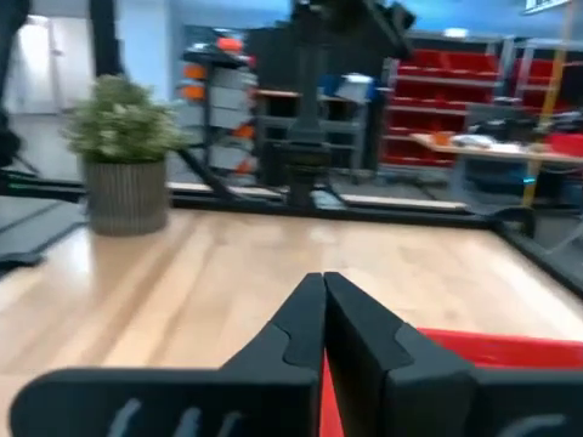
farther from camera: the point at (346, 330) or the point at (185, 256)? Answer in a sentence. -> Ranking the point at (346, 330) and the point at (185, 256) by depth, the farther comes out as the point at (185, 256).
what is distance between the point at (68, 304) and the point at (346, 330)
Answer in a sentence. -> Measured point to point, the point at (68, 304) and the point at (346, 330) are 17.1 inches apart.
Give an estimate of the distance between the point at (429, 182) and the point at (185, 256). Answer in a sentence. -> Going straight from the point at (429, 182) to the point at (185, 256) covers 171.3 inches.
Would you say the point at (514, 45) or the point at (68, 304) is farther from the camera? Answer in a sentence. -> In terms of distance to the camera, between the point at (514, 45) and the point at (68, 304) the larger belongs to the point at (514, 45).
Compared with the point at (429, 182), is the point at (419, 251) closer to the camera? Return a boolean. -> True
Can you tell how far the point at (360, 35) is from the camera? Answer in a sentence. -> Relative to the camera, the point at (360, 35) sits at a depth of 16.7 inches.
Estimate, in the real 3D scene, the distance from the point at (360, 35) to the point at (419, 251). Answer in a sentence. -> Going straight from the point at (360, 35) to the point at (419, 251) covers 13.5 inches.
